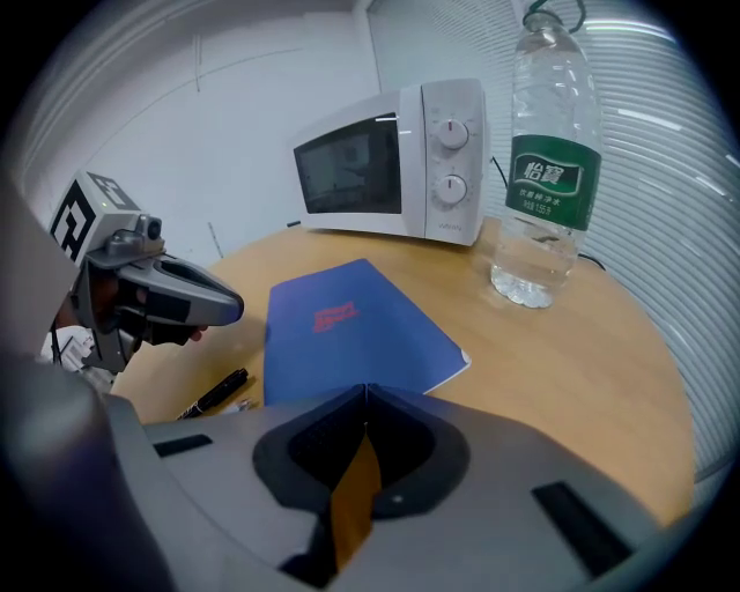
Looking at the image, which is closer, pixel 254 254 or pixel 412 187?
pixel 412 187

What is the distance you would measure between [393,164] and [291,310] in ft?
0.856

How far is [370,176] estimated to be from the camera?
0.268 metres

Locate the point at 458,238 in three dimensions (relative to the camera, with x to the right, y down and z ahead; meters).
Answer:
(0.138, -0.092, 0.245)

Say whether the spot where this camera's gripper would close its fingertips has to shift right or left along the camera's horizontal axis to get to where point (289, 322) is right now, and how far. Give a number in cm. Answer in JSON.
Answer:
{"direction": "left", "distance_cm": 7.6}

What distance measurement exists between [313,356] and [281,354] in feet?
0.104

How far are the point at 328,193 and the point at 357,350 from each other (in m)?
0.345

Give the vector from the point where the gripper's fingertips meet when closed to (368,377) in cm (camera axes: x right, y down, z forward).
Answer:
(0.7, 0.3, 1.1)

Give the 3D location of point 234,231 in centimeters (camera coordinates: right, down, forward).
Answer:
(-99.0, -49.0, 105.3)

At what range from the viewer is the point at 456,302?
6.77 inches

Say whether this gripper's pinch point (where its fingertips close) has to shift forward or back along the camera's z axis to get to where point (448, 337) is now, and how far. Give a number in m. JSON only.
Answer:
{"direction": "forward", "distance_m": 0.031}

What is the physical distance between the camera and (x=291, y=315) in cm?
18.2

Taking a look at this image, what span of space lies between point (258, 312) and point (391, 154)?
0.298 m

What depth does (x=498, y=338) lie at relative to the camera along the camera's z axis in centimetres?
12.8

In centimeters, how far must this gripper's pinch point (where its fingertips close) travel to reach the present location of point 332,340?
5.0

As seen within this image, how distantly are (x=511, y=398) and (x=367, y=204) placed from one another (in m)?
0.341

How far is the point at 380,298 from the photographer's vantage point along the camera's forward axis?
0.186 m

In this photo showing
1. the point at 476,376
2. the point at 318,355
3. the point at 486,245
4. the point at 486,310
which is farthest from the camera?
the point at 486,245

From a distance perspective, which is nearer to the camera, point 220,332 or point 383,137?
point 220,332

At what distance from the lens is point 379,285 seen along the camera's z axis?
0.680 feet

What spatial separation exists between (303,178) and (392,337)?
416 millimetres

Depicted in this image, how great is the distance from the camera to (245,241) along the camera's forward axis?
1.134m

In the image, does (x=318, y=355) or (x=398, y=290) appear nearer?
(x=318, y=355)

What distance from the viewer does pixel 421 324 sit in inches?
5.94

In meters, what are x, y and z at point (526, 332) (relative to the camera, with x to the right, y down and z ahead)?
(0.145, 0.031, 0.127)

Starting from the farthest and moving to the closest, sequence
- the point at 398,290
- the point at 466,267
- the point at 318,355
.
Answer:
the point at 466,267 > the point at 398,290 > the point at 318,355

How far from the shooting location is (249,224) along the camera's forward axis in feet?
3.638
